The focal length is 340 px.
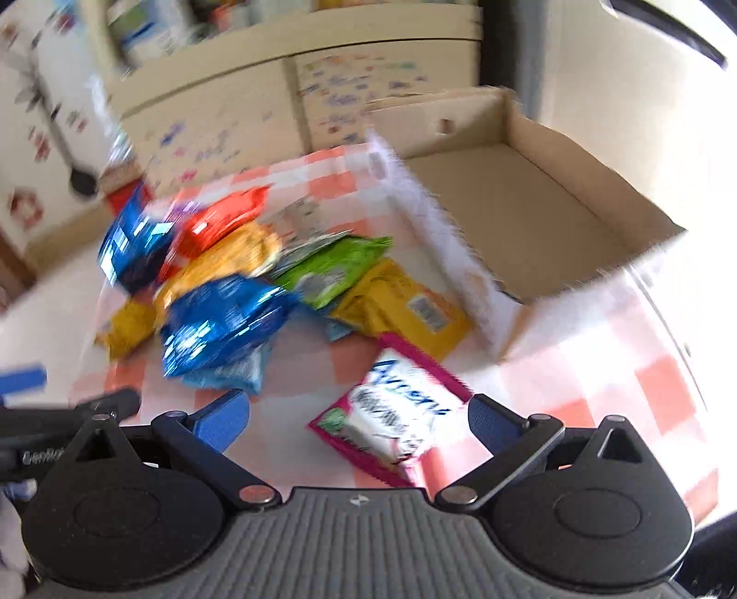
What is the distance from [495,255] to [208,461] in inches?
10.69

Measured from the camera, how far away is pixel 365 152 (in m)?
0.434

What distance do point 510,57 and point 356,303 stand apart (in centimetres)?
49.7

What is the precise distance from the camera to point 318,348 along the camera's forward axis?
0.814ft

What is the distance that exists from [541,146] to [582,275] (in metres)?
0.178

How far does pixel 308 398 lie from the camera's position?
0.227 metres

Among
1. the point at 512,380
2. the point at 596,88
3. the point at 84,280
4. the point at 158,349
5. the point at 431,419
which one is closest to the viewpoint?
the point at 431,419

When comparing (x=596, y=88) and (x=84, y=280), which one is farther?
(x=84, y=280)

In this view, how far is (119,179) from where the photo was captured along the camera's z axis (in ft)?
1.875

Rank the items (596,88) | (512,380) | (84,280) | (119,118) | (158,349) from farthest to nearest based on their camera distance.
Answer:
1. (84,280)
2. (119,118)
3. (596,88)
4. (158,349)
5. (512,380)

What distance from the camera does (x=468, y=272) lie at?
210 mm

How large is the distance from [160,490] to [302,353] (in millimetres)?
196

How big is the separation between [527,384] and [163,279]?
0.311 metres

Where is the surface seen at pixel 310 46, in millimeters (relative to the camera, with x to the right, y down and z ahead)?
(-63, -347, 342)

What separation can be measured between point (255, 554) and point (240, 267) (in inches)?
8.98

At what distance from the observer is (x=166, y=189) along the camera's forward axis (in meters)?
0.462

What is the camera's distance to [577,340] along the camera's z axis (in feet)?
0.729

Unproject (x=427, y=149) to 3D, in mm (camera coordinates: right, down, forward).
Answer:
(82, -196, 368)

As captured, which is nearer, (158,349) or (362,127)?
(158,349)

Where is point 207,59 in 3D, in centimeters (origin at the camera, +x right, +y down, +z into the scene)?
(-19.7, -33.3, 32.4)

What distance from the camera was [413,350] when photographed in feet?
0.697

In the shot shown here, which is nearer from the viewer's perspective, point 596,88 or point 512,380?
point 512,380

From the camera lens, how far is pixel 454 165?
0.360 meters
